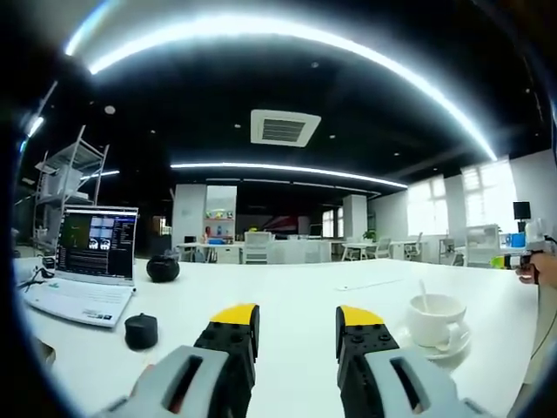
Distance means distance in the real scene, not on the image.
From the point at [446, 173] to the point at [341, 140] it is 328 cm.
Comparing the point at [294, 117] with the point at [302, 181], the nearer to the camera is the point at [294, 117].
The z-distance from the camera to the point at [341, 140] is 290 cm.
In camera coordinates, the point at [300, 104] has a depth of 206 cm.
Depth-wise, of the point at [446, 173] and the point at [399, 151], the nearer is the point at [399, 151].
The z-distance from the camera to the point at [167, 286] is 47 cm.
